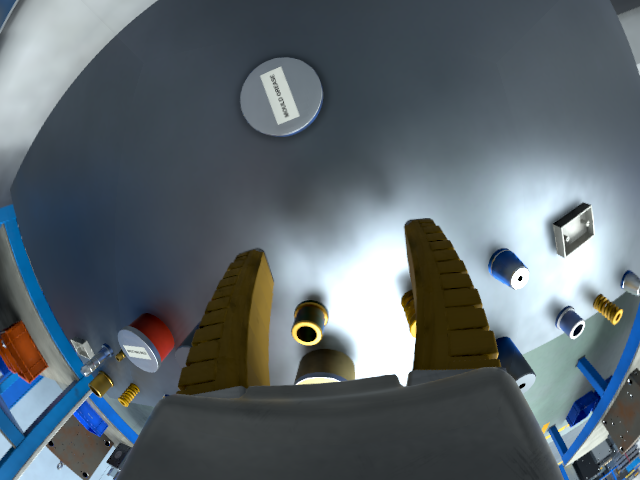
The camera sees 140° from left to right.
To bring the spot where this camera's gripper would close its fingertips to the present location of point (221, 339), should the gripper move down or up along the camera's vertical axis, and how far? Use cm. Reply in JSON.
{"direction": "down", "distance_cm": 2.6}

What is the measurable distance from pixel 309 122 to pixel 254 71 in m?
0.07

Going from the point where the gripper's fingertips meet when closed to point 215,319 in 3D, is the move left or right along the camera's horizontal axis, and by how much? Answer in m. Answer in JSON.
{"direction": "left", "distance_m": 0.053}

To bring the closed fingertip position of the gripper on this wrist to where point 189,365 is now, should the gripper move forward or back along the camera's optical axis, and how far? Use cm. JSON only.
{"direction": "back", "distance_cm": 9.3}

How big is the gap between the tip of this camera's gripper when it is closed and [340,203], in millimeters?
74

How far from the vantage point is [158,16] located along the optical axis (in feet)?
0.59

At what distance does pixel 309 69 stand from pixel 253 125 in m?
0.07

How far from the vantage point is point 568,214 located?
196mm

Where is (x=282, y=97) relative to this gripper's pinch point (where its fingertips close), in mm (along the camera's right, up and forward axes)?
(-42, 130, 29)

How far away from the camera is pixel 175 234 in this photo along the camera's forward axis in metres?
0.26

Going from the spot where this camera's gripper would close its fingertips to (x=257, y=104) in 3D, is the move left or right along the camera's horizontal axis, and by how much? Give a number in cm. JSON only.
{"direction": "left", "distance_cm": 6.4}

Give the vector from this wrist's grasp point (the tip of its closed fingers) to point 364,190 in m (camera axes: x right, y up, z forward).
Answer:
(0.028, 0.053, 0.054)

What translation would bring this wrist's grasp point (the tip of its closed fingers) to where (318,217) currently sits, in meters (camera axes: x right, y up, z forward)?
(-0.012, 0.030, 0.066)

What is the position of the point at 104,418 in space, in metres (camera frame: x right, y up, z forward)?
(-1.765, -1.462, 1.250)

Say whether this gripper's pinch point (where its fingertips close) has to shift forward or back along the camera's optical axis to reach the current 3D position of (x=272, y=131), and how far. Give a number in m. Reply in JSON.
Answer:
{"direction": "forward", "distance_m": 0.039}

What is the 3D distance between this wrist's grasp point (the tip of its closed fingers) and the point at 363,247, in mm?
76

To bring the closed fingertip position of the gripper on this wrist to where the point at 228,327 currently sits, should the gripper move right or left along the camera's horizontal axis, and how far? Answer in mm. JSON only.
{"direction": "left", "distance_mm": 45}

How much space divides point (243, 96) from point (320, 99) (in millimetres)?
68

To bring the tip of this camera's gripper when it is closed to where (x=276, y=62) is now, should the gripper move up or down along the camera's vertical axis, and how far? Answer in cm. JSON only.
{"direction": "up", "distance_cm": 16.3}

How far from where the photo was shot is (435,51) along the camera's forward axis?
175 mm
